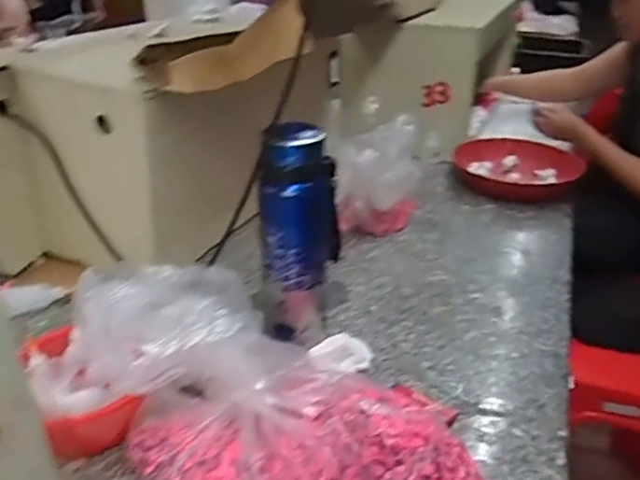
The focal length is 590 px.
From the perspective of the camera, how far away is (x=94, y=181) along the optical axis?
0.796 meters

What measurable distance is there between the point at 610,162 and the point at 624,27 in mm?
294

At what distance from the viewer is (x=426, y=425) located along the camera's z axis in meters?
0.560

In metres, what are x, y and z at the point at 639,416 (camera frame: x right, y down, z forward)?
(0.560, 0.310, 1.031)

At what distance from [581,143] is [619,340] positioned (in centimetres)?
43.8

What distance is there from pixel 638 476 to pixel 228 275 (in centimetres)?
124.5

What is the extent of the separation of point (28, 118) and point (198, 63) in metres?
0.258

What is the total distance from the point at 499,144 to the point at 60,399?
99.5cm

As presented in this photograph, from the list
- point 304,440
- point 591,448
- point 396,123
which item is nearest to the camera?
point 304,440

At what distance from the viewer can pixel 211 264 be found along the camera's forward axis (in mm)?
698

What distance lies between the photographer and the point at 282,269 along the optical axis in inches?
26.18

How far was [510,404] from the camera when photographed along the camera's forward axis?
25.53 inches

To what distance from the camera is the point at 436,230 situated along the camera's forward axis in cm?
101.3

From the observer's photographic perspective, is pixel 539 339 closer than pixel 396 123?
Yes

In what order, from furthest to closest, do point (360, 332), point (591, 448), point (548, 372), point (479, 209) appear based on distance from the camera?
point (591, 448) > point (479, 209) > point (360, 332) > point (548, 372)

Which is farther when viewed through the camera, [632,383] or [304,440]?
[632,383]

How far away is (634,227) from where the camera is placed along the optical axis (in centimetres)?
133.7

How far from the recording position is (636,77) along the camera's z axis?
1.308 meters

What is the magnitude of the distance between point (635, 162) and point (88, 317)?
114.6cm

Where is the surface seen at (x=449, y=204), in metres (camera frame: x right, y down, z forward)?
(0.245, -0.068, 1.112)

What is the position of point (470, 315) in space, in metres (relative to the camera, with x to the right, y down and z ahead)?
(0.205, 0.102, 0.800)

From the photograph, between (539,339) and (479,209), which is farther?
(479,209)

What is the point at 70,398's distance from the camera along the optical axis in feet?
1.805
